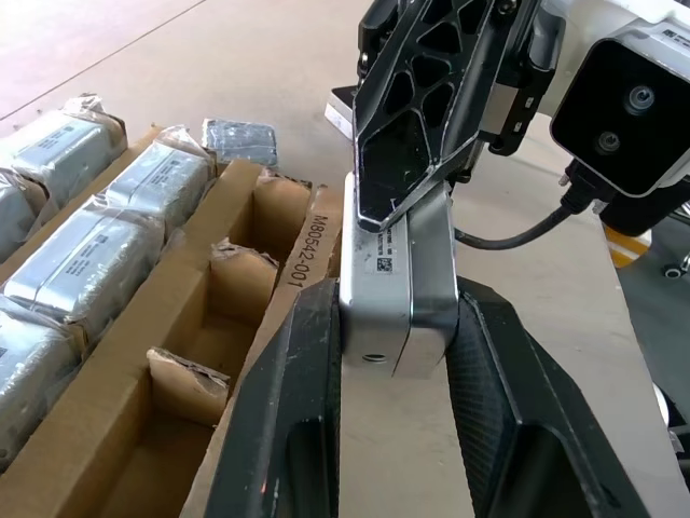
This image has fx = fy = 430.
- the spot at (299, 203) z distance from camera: 0.190 m.
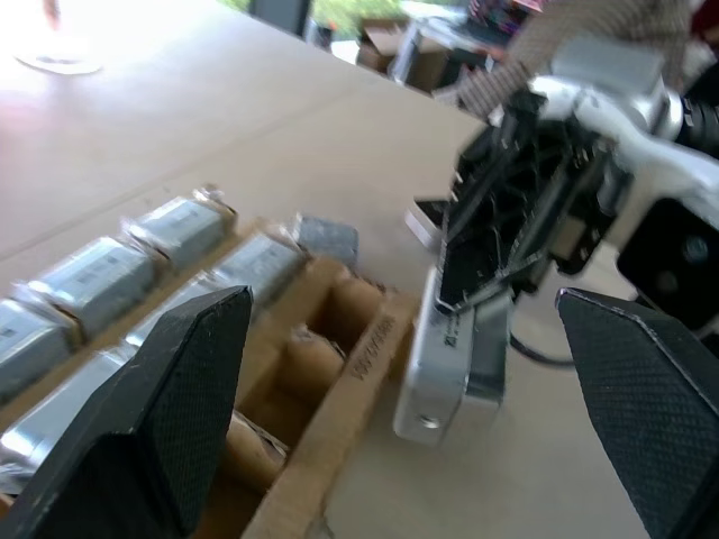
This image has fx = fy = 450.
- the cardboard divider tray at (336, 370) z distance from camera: 0.189 m.
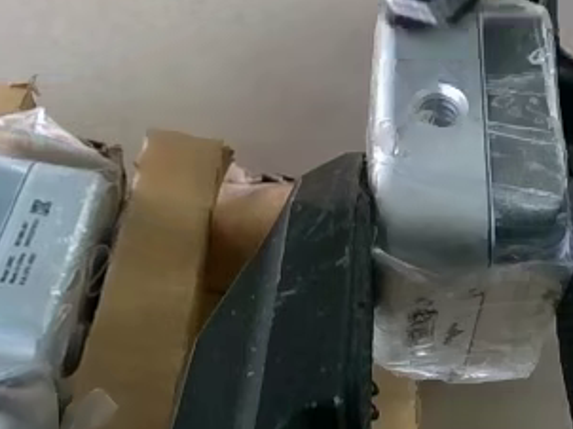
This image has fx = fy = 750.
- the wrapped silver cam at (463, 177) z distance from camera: 0.079 m.
